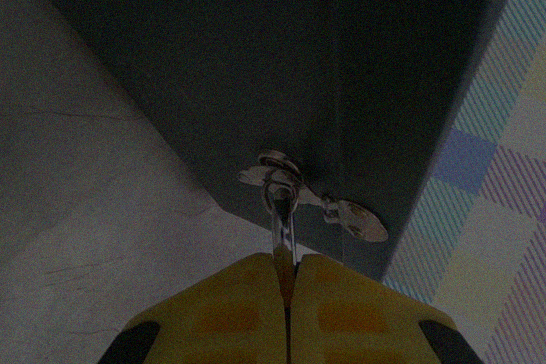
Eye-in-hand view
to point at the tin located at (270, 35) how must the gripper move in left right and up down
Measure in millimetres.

3 mm left and 59 mm up in the end effector's frame.

